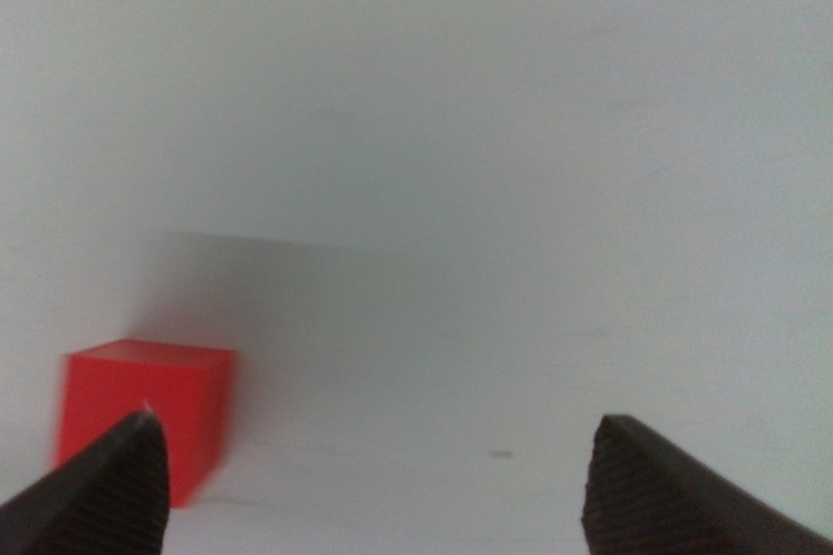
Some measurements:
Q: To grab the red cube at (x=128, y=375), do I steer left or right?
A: left
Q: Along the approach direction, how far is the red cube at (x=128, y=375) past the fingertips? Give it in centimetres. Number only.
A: 9.5
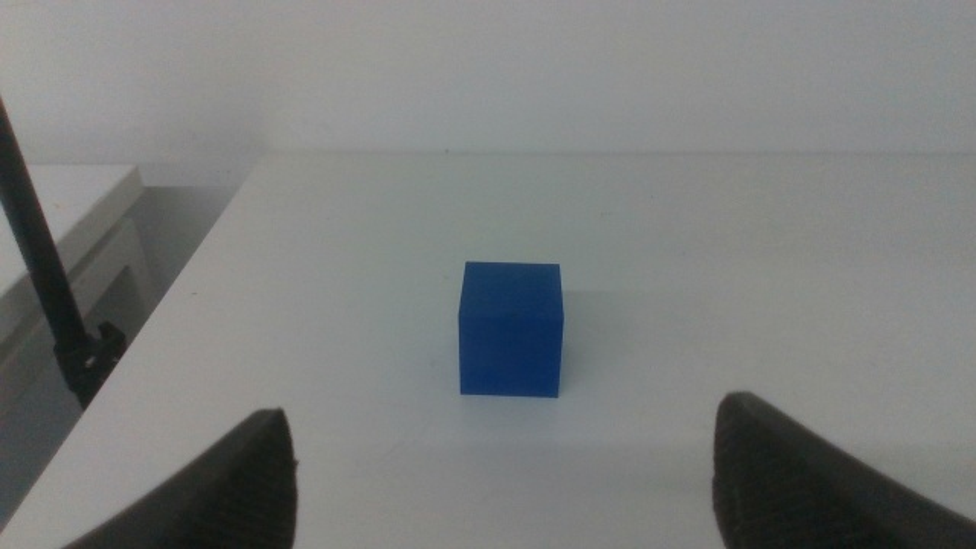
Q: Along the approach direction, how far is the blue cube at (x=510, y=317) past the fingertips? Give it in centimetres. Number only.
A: 19.4
